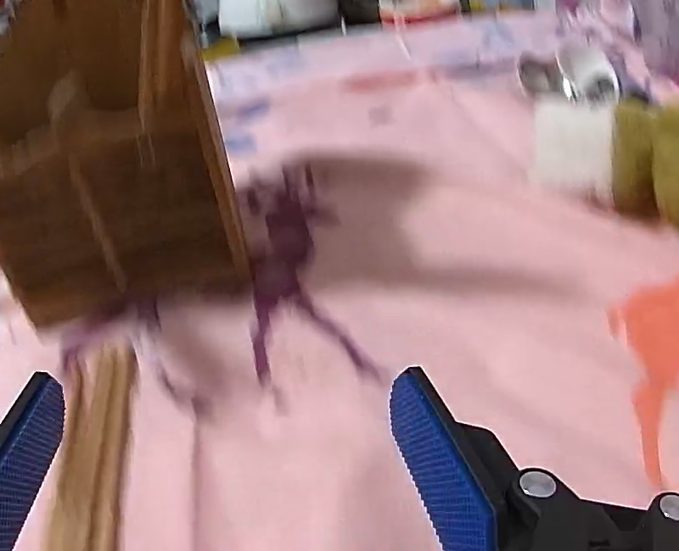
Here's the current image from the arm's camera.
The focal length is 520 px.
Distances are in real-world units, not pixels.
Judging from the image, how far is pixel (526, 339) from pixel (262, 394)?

approximately 126 mm

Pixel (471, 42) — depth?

approximately 596 mm

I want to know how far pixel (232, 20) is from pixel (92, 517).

approximately 858 mm

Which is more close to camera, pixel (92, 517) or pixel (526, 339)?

pixel (92, 517)

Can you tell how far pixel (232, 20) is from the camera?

approximately 833 mm

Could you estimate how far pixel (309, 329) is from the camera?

approximately 264 mm

